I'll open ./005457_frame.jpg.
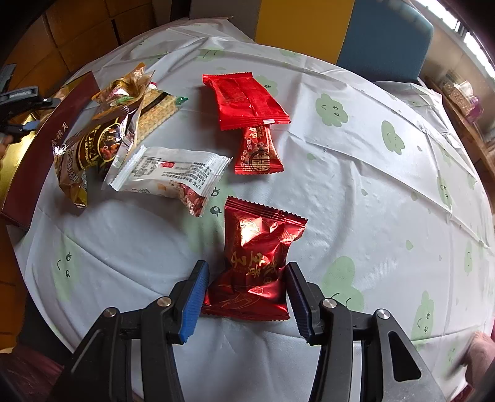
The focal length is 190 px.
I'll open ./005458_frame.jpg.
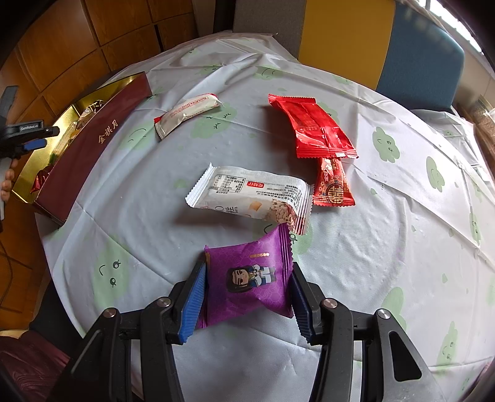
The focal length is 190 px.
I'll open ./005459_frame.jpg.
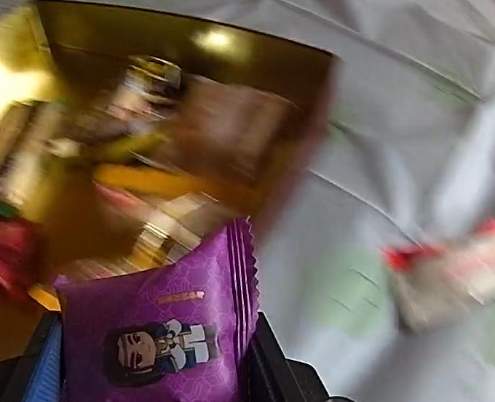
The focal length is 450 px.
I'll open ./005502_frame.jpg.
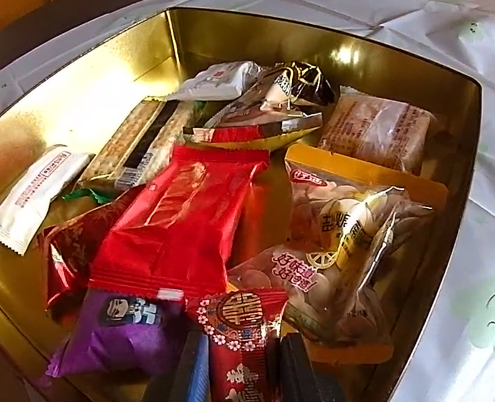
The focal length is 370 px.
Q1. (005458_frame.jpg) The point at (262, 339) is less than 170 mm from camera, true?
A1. yep

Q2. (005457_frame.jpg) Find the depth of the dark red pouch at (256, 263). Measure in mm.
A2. 101 mm

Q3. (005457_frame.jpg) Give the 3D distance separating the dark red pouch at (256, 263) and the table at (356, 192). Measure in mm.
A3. 114 mm

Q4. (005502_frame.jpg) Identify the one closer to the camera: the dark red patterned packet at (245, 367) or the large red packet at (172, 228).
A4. the dark red patterned packet

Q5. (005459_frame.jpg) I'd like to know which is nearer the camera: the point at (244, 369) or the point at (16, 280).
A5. the point at (244, 369)

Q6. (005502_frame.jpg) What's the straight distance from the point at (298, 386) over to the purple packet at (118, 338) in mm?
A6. 74 mm

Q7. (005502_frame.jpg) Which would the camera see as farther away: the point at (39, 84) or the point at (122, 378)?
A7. the point at (39, 84)

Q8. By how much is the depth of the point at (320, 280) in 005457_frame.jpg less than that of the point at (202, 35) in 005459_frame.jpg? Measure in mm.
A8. 188 mm

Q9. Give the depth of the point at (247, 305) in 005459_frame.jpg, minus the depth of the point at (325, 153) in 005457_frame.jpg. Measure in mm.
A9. -52 mm

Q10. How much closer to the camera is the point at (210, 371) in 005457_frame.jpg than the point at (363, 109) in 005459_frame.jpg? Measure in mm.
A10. 223 mm

